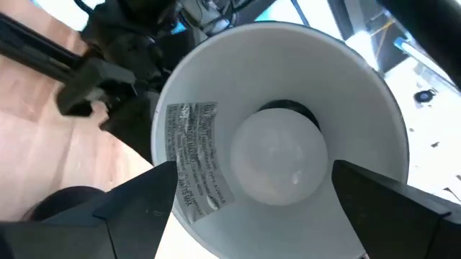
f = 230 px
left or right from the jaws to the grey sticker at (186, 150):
left
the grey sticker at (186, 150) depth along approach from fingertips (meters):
0.026
